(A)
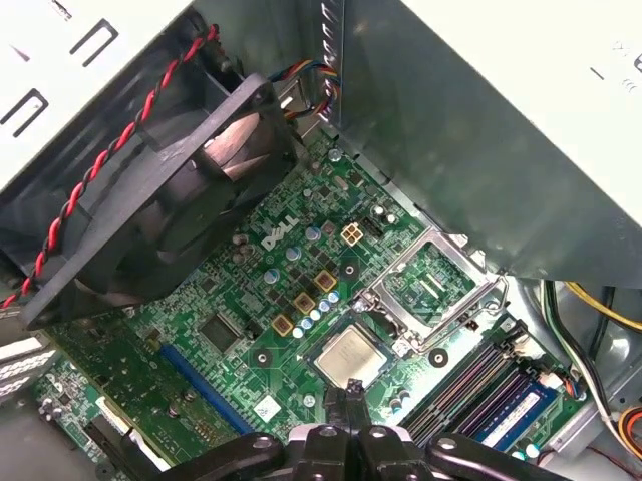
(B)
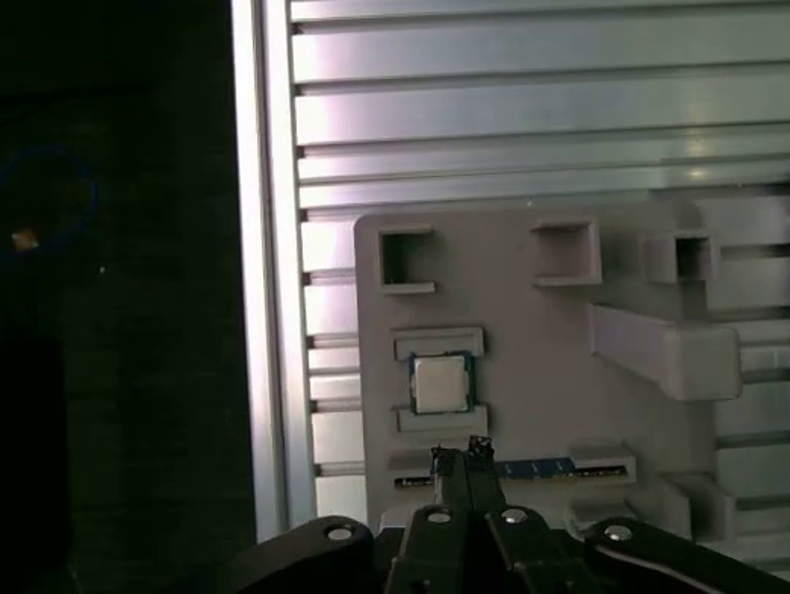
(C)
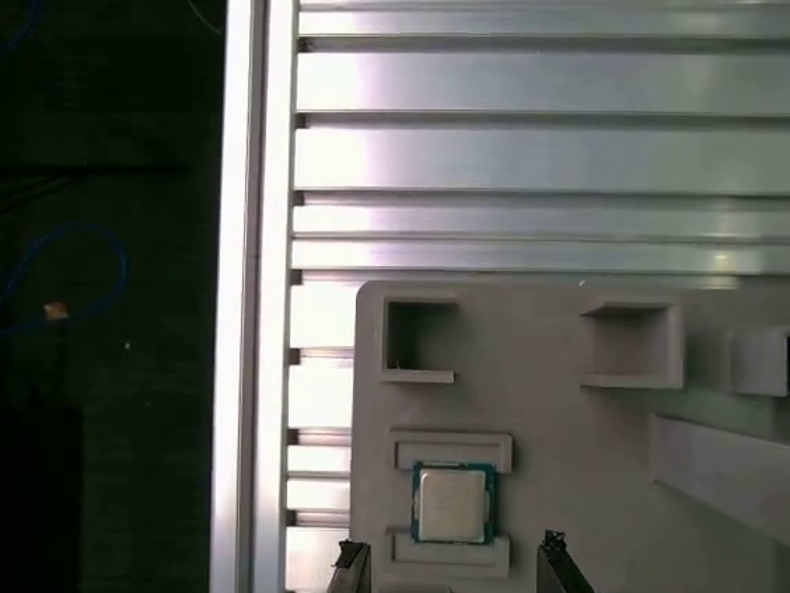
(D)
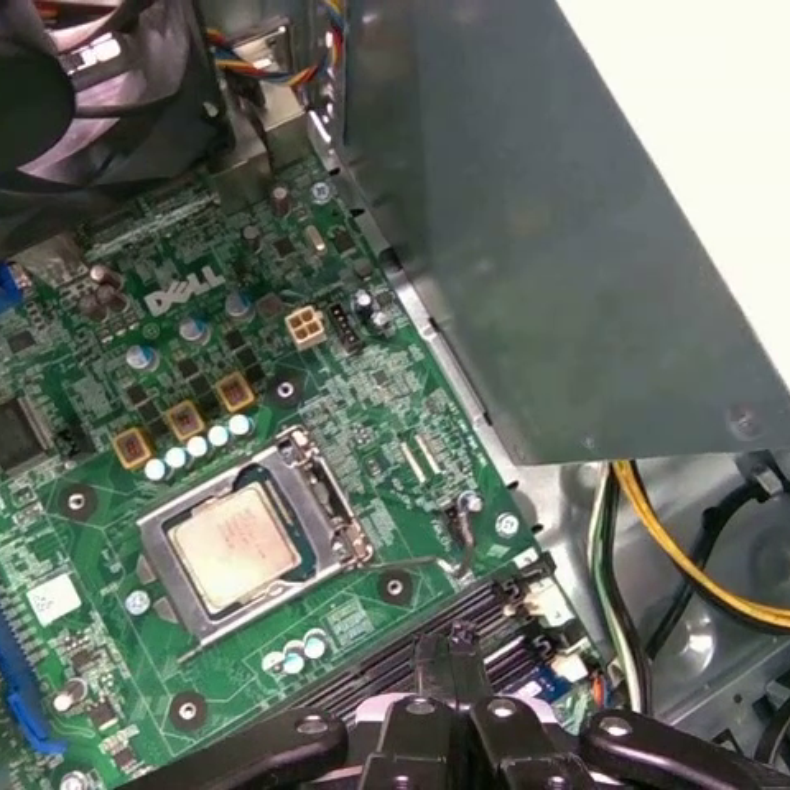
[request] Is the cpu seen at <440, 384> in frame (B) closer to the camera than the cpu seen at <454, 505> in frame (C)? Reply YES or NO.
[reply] NO.
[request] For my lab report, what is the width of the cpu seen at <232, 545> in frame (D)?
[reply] 1.3 inches.
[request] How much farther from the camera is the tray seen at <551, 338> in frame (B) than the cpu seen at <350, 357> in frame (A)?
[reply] 5.4 inches.
